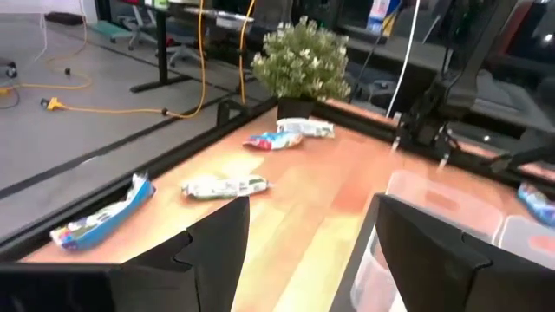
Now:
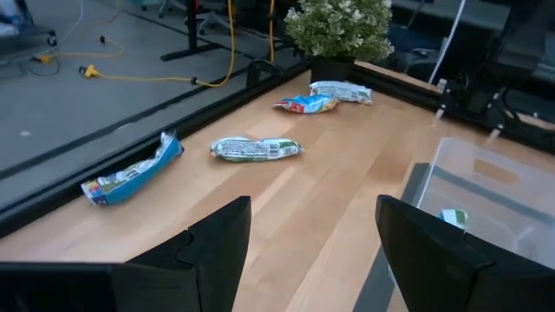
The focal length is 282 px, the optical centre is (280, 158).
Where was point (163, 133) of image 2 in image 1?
[135, 174]
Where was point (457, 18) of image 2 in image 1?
[405, 61]
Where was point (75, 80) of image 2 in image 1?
[36, 113]
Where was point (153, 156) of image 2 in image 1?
[125, 198]
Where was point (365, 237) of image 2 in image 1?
[329, 266]
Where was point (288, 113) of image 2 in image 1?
[256, 149]
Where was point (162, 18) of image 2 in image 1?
[132, 51]
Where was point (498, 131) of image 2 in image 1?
[445, 160]
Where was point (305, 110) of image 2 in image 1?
[273, 146]
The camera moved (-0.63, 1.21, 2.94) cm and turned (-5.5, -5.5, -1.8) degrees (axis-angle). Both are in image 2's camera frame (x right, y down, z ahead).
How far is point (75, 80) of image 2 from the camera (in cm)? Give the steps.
Match in image 1: (36, 113)
Lens distortion: small
Corrected for the turn = (36, 113) rotated by (5.5, 5.5, 1.8) degrees = (77, 82)
Parallax in x = 77 - 75 = 2 px, too small to triangulate
Depth ≈ 227.5 cm
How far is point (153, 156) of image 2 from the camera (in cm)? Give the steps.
Match in image 1: (125, 198)
Lens distortion: small
Corrected for the turn = (125, 198) rotated by (5.5, 5.5, 1.8) degrees = (159, 165)
Parallax in y = 165 - 156 = 9 px, too small to triangulate
Depth ≈ 34.8 cm
